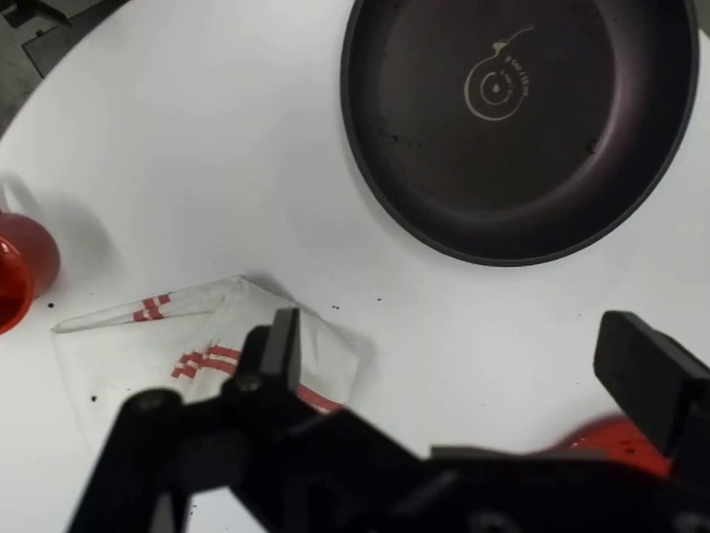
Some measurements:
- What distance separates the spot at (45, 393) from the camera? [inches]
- Approx. 19.9 inches
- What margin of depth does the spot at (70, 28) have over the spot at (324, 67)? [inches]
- Approx. 20.9 inches
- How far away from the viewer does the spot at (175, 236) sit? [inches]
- Approx. 19.2 inches
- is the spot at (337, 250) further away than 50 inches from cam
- No
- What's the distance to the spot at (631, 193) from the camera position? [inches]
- Approx. 19.8 inches
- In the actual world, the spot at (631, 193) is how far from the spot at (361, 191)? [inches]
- Approx. 9.7 inches
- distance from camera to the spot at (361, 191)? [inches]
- Approx. 19.8 inches
